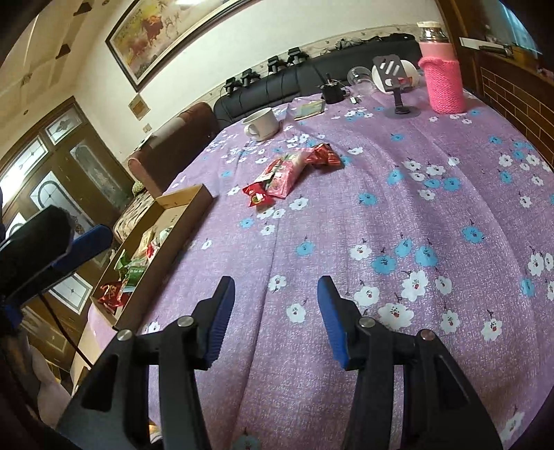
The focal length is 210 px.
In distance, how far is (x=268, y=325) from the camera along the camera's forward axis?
17.6 cm

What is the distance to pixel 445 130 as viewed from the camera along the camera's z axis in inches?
9.05

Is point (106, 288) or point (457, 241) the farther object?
point (106, 288)

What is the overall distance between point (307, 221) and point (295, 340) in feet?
0.446

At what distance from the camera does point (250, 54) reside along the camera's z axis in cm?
129.4

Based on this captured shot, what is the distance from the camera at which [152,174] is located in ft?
4.217

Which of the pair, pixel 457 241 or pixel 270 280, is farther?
pixel 270 280

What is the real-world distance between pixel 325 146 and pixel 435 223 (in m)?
0.191

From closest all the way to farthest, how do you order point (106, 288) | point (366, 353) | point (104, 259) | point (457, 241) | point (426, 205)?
1. point (366, 353)
2. point (457, 241)
3. point (426, 205)
4. point (106, 288)
5. point (104, 259)

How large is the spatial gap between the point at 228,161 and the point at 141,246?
28.5cm

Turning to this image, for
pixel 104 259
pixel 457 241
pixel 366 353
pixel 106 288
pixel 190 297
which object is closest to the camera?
pixel 366 353

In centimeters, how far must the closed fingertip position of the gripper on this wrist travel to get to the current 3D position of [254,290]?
8.9

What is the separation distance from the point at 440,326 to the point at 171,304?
295 mm

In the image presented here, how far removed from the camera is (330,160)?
284mm

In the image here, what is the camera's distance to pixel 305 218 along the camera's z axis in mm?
251

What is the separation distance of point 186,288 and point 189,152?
5.222ft

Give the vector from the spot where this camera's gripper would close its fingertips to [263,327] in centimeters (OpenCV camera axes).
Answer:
(-1.1, 5.2, 4.7)

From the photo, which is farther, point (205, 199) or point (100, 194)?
point (100, 194)

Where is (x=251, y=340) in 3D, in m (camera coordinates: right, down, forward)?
(-0.021, 0.100, 0.172)

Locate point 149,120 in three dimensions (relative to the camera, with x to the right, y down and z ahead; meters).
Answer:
(-1.543, -1.320, 2.022)

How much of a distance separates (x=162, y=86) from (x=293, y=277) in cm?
242.9

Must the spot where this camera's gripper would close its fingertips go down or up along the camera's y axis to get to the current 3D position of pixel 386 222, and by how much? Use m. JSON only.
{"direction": "up", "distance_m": 0.043}

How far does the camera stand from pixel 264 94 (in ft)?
4.448

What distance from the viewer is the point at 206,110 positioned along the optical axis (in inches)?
66.89

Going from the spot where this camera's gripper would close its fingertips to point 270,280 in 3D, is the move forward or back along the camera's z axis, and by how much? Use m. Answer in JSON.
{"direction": "forward", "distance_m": 0.081}

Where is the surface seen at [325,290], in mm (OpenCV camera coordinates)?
(25, 31, 102)

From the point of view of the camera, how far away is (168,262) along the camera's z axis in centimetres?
30.3
